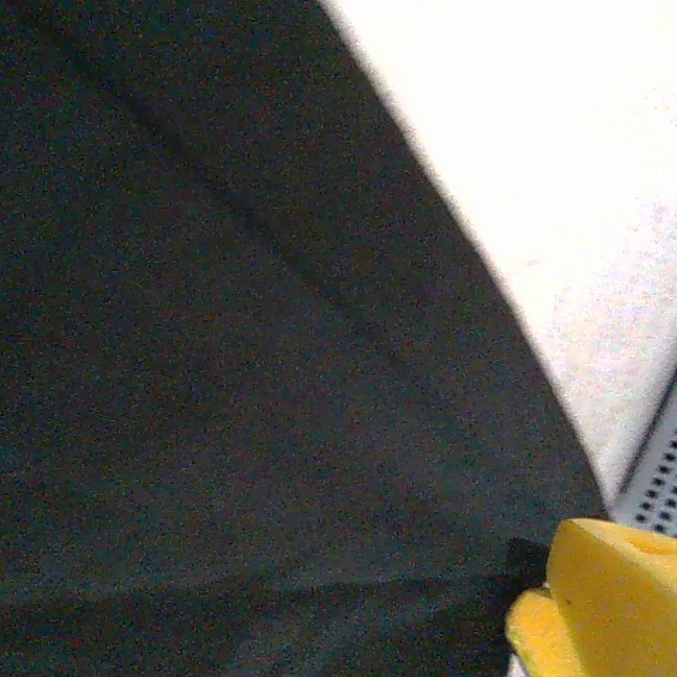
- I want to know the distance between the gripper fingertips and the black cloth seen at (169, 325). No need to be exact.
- It measures 5 centimetres.
